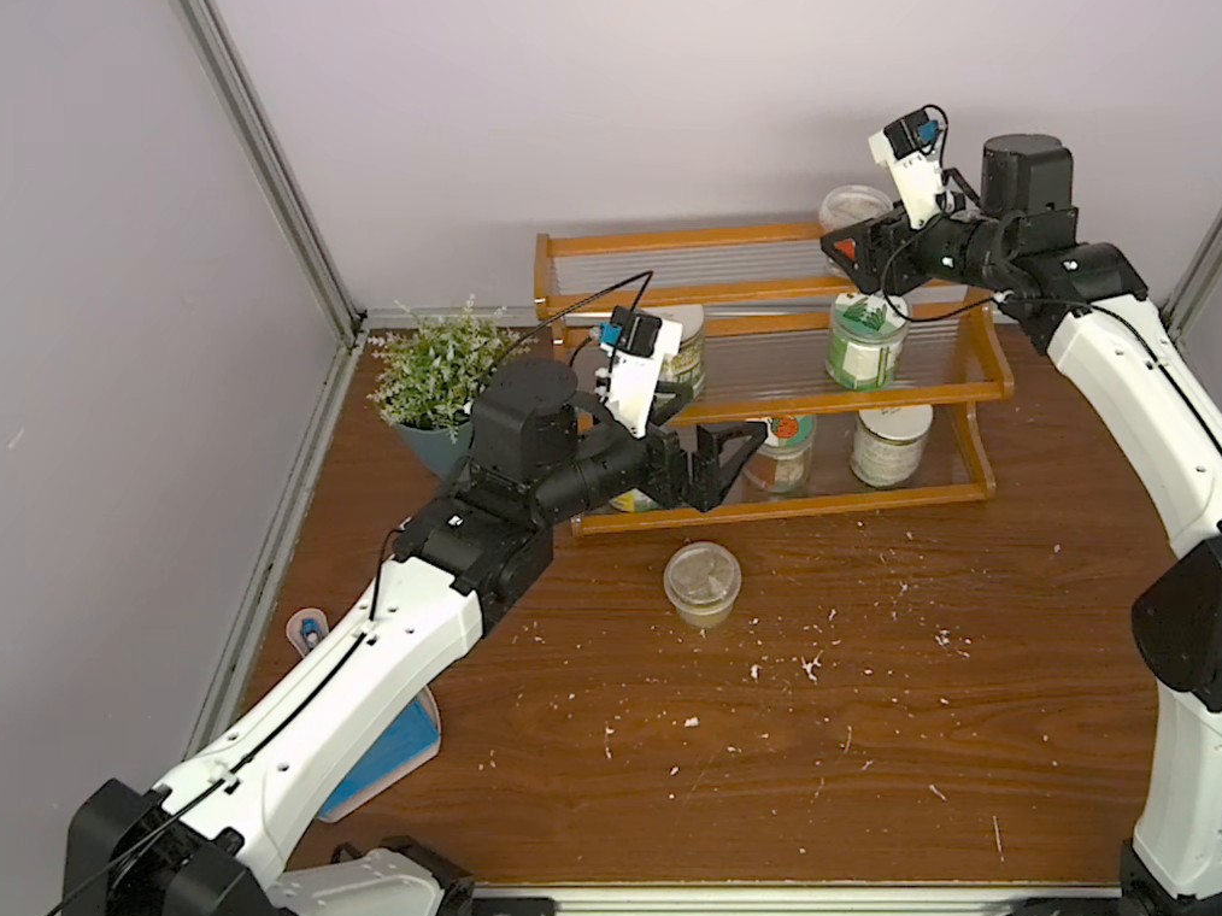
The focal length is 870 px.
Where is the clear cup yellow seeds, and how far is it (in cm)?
(703, 579), 90.8 cm
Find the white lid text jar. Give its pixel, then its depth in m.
(887, 440), 0.977 m
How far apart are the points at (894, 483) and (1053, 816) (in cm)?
37.0
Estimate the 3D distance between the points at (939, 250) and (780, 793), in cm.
52.7
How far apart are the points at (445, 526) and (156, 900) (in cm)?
23.8
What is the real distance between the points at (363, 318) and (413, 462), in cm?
33.2
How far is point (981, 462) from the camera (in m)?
1.034
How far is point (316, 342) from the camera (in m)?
1.241
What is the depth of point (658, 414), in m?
0.760
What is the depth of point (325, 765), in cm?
45.4
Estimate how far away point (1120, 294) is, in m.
0.613
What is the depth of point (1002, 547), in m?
0.996
